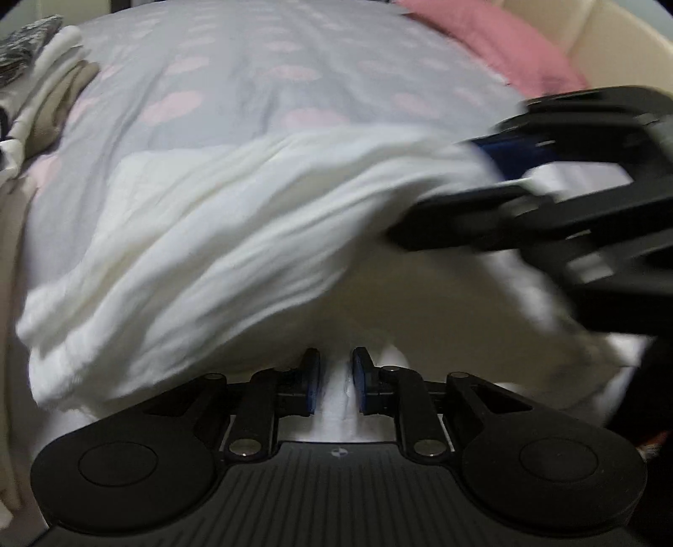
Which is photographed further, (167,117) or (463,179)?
(167,117)

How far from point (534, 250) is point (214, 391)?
95mm

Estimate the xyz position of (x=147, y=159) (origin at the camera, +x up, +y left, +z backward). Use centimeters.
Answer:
(7.7, 12.1, -15.9)

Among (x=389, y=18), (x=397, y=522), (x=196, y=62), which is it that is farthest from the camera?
(x=389, y=18)

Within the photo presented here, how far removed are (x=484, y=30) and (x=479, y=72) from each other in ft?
0.897

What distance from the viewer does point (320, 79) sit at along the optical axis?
1.228 ft

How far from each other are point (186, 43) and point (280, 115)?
368 millimetres

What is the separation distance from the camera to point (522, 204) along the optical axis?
2.75 inches

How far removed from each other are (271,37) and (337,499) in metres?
0.677

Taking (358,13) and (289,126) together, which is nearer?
(289,126)

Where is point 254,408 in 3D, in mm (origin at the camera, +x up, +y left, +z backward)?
(-33, 23, -77)

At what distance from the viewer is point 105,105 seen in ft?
0.885

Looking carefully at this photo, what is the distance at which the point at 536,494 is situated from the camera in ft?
0.125

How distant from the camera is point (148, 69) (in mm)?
333

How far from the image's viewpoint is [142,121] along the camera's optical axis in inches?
10.24

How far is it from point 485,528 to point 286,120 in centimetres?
34.5

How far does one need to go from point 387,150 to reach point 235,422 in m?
0.086

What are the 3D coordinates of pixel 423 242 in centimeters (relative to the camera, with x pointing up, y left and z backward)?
(1.3, -2.6, -9.8)

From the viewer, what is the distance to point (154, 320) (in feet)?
0.246

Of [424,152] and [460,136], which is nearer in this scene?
[424,152]

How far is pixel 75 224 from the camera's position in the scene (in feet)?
0.607

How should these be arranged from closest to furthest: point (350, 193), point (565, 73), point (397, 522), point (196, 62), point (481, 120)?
1. point (397, 522)
2. point (350, 193)
3. point (196, 62)
4. point (481, 120)
5. point (565, 73)

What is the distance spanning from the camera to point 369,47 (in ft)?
1.709
